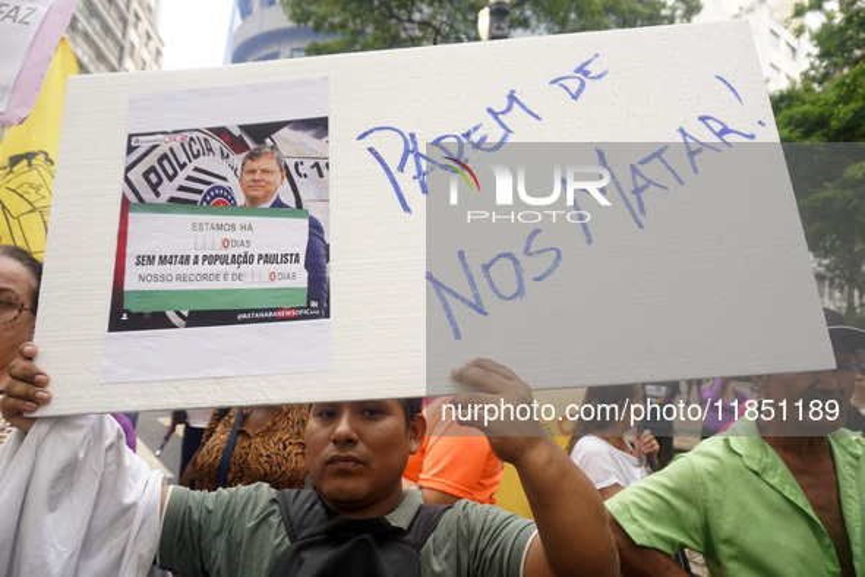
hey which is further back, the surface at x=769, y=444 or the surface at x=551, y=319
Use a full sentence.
Between the surface at x=769, y=444 and the surface at x=551, y=319, the more distant from the lens is the surface at x=769, y=444.

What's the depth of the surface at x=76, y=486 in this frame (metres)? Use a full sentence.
Relative to the camera, the surface at x=76, y=486 sits at a depth of 1.011 m.

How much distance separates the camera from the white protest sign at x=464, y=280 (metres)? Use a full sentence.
The depth of the white protest sign at x=464, y=280 is 0.952 m.

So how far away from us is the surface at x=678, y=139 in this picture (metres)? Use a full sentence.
The estimated depth of the surface at x=678, y=139 from the camera is 0.990 m.

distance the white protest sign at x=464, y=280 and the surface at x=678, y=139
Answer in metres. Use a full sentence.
The 3D distance between the white protest sign at x=464, y=280 and the surface at x=678, y=139 comes to 0.336 m.

